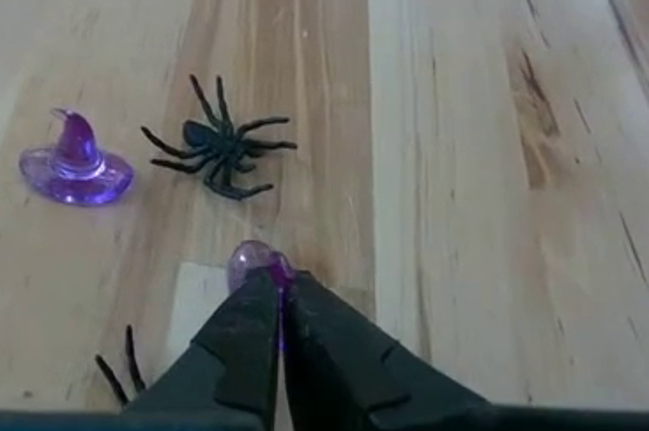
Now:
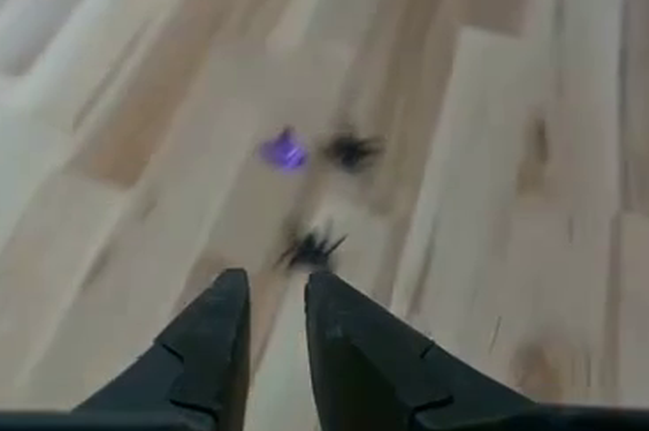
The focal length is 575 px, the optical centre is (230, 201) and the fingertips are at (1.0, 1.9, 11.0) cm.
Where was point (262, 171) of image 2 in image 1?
[40, 212]
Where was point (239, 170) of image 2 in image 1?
out of view
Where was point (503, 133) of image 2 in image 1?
[480, 82]
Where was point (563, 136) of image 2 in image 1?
[563, 85]
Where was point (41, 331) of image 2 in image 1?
out of view
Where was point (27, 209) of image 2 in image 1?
out of view
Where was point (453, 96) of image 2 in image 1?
[382, 24]
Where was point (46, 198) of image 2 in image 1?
out of view
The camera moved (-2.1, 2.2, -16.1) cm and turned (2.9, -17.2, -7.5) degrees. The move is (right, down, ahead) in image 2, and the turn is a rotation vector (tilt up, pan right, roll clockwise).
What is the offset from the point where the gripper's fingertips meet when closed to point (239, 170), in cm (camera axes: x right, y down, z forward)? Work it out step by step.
Match in image 1: out of view, so can't triangulate
Depth by eye ≈ 28.9 cm
Right of the camera = (x − centre x) × depth / focal length = (239 − 230) × 28.9 / 575 = 0.5 cm
Down from the camera = (y − centre y) × depth / focal length = (170 − 201) × 28.9 / 575 = -1.6 cm
Offset = (right, down, depth) − fingertips = (0.5, -1.6, 28.9) − (1.0, 1.9, 11.0) = (-0.5, -3.5, 17.9) cm
Would closing now pinch that exact spot? no
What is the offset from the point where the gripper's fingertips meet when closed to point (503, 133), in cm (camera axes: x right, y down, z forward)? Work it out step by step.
Match in image 1: (480, 82)
Lens distortion: small
With the camera's turn undone = (480, 82) rotated by (-2.9, 17.2, 7.5) degrees = (736, 143)
Disparity in x = 736 − 503 = 233 px
Pixels from centre = 736 − 230 = 506 px
Depth = (focal length × move right − pixels from centre × move ahead) / disparity = (575 × (-2.1) − 506 × (-16.1)) / 233 = (-1207.5 − (-8146.6)) / 233 = 6939.1 / 233 = 29.8 cm
Right of the camera ≈ 14.3 cm
Down from the camera ≈ -3.5 cm
Offset = (right, down, depth) − fingertips = (14.3, -3.5, 29.8) − (1.0, 1.9, 11.0) = (13.3, -5.4, 18.8) cm
Would closing now pinch that exact spot? no
